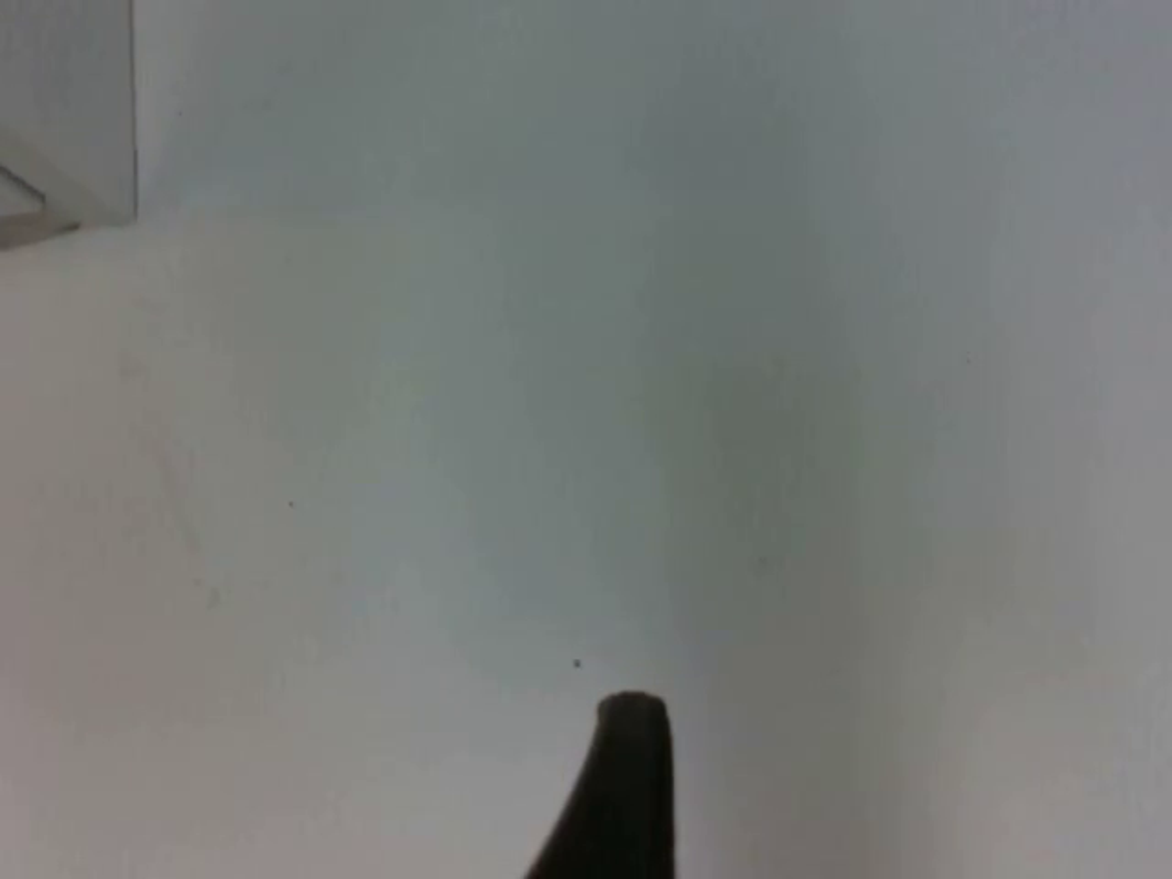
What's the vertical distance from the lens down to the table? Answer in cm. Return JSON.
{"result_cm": 33.4}
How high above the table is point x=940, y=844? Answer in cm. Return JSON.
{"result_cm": 0.0}
